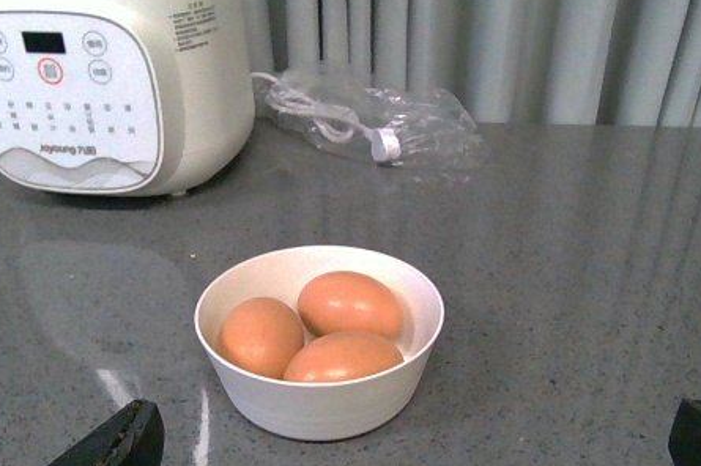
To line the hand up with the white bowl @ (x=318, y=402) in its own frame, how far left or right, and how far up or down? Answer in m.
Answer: left: 0.023 meters and down: 0.106 meters
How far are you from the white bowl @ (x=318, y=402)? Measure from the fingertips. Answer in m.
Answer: 0.165 meters
